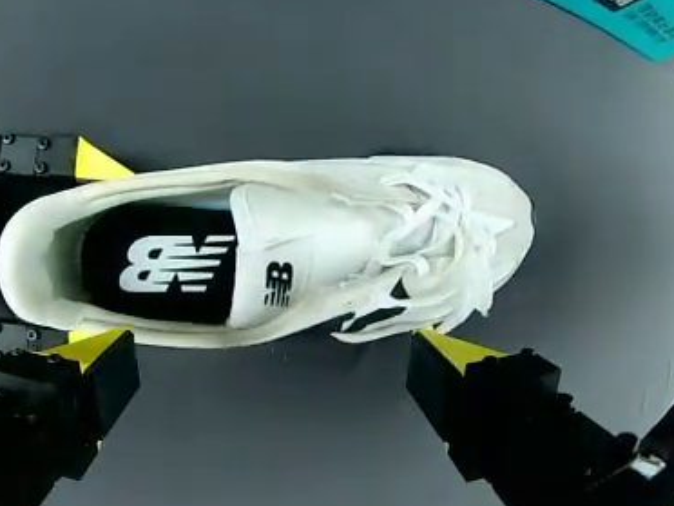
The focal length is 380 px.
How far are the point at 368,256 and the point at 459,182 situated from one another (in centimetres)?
7.0

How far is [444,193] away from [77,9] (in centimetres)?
26.0

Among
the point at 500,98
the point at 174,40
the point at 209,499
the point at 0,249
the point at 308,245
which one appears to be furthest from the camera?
the point at 500,98

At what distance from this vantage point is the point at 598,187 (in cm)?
33.6

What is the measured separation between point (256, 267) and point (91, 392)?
99 mm

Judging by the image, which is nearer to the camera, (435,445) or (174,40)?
(174,40)

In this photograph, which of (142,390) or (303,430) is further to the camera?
(303,430)

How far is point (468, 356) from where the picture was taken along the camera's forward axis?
99 mm

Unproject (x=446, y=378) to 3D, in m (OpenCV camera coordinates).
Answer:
(0.031, 0.035, 0.098)

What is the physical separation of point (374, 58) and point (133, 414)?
292 mm

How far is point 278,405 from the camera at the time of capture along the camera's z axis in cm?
24.1

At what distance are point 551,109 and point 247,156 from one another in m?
0.283

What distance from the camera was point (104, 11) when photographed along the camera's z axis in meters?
0.176

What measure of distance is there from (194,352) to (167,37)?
0.659 ft

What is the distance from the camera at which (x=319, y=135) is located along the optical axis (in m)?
0.232

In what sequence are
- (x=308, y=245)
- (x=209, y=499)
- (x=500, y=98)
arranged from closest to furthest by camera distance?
(x=308, y=245) → (x=209, y=499) → (x=500, y=98)

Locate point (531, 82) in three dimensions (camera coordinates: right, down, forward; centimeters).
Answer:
(18.5, -14.5, 29.1)

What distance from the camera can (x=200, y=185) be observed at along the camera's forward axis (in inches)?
5.44

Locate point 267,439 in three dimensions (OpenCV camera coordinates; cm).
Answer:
(-4.3, 13.2, 24.2)

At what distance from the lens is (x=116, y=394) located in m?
0.086

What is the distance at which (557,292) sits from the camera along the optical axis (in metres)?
0.321

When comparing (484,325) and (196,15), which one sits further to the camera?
(484,325)

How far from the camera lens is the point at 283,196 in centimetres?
16.2
